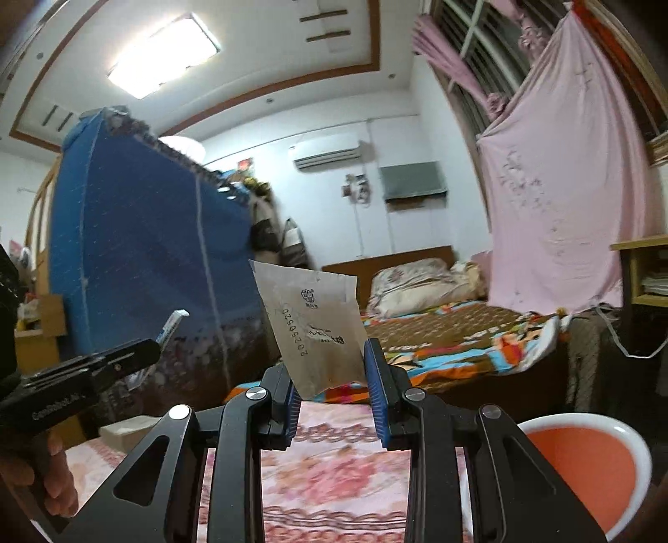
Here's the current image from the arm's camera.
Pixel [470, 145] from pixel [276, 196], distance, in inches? About 84.2 inches.
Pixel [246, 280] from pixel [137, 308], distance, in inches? About 41.2 inches.
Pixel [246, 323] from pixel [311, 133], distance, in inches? About 93.8 inches.
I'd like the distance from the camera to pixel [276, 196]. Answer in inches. Depth: 112.4 inches.
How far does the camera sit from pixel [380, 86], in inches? The depth is 101.5 inches.
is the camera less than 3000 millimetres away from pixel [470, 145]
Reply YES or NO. YES
